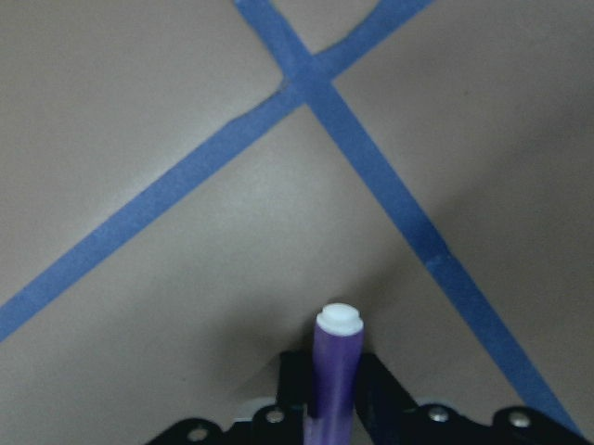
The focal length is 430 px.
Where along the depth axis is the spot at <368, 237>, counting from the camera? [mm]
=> about 143 mm
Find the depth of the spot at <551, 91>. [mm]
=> about 131 mm
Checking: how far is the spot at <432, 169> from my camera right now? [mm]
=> about 138 mm
